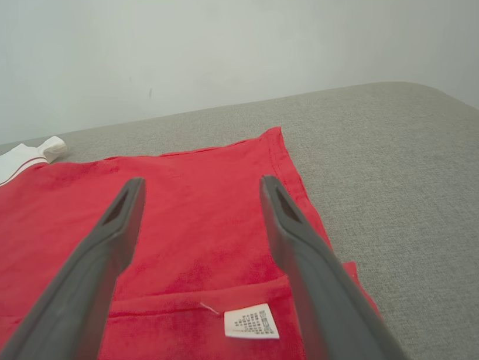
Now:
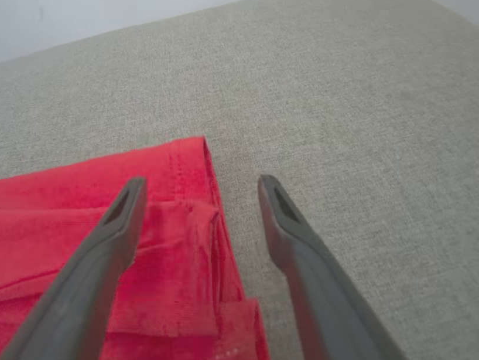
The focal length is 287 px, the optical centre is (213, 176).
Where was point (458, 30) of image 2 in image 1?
[475, 120]
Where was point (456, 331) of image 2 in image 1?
[477, 280]
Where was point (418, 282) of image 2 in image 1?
[451, 255]
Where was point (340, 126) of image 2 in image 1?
[393, 172]
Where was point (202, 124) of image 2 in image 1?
[298, 166]
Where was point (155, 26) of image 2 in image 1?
[246, 106]
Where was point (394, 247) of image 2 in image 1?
[434, 237]
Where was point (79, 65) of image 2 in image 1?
[197, 127]
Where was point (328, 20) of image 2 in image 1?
[378, 110]
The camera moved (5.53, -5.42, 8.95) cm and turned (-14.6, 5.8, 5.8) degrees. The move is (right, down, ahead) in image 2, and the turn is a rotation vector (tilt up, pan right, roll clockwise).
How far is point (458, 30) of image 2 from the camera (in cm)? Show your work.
In image 1: (475, 120)
Lens distortion: too large to triangulate
Depth ≈ 21.7 cm
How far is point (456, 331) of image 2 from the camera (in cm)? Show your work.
In image 1: (477, 280)
Lens distortion: too large to triangulate
Depth ≈ 9.9 cm
